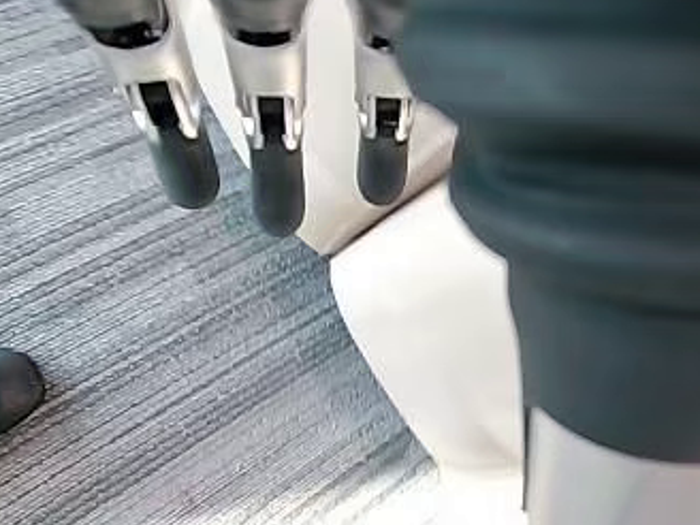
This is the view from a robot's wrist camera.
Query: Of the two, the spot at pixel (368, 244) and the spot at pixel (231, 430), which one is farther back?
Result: the spot at pixel (231, 430)
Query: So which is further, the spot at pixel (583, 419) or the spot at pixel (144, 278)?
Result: the spot at pixel (144, 278)
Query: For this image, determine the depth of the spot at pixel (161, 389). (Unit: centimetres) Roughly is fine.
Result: 57 centimeters
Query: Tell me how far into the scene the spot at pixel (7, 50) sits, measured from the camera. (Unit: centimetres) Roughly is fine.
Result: 59 centimeters
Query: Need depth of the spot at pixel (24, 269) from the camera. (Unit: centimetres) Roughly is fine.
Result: 56 centimeters
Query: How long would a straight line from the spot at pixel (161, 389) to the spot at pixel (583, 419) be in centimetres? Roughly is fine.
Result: 55 centimeters
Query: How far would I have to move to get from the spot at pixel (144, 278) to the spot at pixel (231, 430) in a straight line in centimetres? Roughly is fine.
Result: 16 centimeters
